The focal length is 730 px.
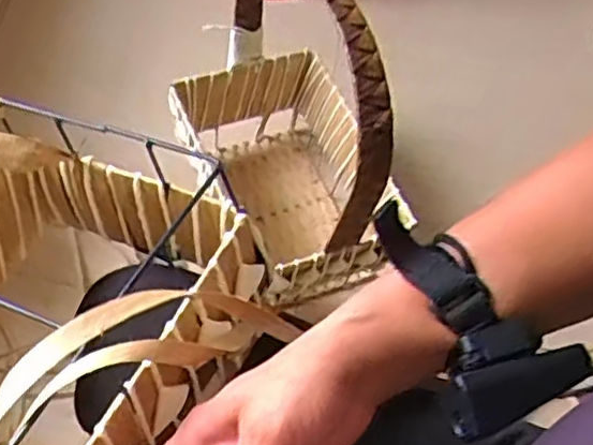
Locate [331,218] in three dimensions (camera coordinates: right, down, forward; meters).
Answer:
(0.053, -0.004, 1.178)

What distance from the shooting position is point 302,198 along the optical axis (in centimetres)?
118.7

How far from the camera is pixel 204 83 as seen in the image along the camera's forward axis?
108.9 centimetres

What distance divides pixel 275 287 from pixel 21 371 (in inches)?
26.64

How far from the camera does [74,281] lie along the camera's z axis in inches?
41.11

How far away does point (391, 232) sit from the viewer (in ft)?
1.231

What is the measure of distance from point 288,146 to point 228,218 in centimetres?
75.5

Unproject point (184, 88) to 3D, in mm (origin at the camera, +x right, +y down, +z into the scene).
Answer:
(-166, -193, 1092)

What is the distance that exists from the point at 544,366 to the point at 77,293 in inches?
32.26

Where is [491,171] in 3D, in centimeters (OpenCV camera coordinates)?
(37.6, -9.4, 152.0)

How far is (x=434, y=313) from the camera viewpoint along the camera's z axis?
36.9 cm

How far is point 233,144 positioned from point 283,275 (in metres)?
0.335

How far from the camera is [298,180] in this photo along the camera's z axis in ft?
3.967

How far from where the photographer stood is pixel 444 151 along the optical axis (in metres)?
1.444

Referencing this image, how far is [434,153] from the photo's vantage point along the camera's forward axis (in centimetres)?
143.6

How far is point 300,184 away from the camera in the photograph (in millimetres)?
1206

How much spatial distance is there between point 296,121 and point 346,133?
0.503ft

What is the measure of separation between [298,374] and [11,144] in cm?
25.3
